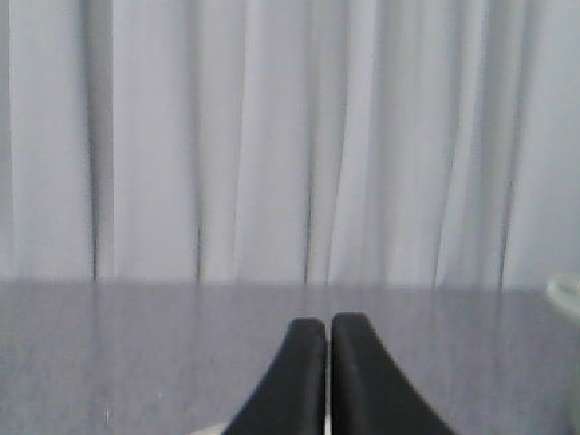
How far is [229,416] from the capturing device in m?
0.483

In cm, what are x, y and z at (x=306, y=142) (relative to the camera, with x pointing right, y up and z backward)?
(1.9, 8.9, -78.3)

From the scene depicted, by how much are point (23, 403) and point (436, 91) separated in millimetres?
535

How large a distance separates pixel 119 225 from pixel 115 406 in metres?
0.323

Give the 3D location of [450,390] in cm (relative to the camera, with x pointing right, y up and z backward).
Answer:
(12.8, -13.8, -53.1)

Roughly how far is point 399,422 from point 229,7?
2.379ft

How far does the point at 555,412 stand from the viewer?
1.639ft

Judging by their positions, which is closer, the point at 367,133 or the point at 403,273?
the point at 367,133

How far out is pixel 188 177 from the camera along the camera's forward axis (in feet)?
2.575

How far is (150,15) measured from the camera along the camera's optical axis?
2.415ft

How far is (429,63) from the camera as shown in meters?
0.769

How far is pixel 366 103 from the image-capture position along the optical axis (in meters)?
0.753

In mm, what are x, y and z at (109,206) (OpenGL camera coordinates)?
(-211, 13, -792)

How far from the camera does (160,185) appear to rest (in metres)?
0.780

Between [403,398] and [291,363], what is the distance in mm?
18

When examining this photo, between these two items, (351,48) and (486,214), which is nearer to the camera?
(351,48)

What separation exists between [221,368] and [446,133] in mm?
396

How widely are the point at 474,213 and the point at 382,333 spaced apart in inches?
8.83

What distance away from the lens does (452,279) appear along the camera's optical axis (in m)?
0.811

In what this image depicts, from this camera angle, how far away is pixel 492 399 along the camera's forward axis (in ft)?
1.700
